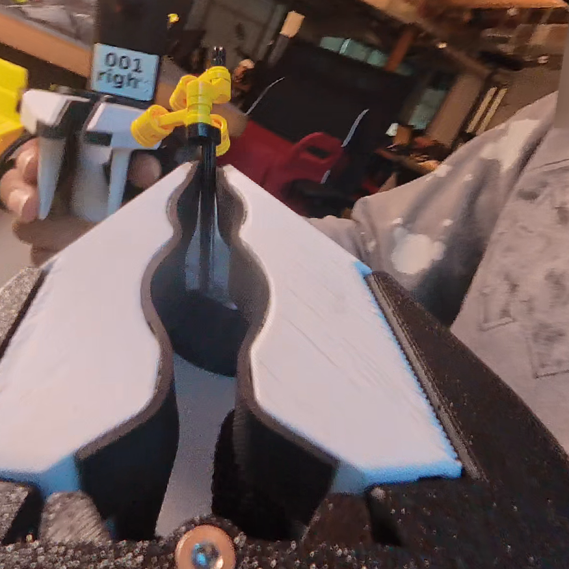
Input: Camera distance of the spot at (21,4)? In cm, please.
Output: 59.9 cm.
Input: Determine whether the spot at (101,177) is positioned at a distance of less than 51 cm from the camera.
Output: Yes.
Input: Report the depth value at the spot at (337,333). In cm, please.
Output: 8.7 cm.
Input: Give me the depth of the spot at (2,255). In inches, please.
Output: 14.1 in.
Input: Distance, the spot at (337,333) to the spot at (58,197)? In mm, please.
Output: 228 mm.
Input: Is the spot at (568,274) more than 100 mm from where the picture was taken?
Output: Yes.
